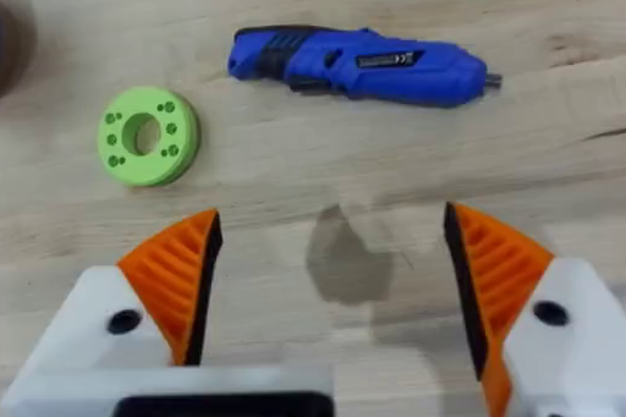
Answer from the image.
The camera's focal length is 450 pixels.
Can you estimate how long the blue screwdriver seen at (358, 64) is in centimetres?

roughly 21.7 centimetres

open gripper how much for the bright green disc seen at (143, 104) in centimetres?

roughly 9.0 centimetres

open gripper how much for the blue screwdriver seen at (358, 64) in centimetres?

roughly 5.1 centimetres

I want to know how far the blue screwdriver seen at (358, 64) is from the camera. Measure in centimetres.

roughly 33.4 centimetres

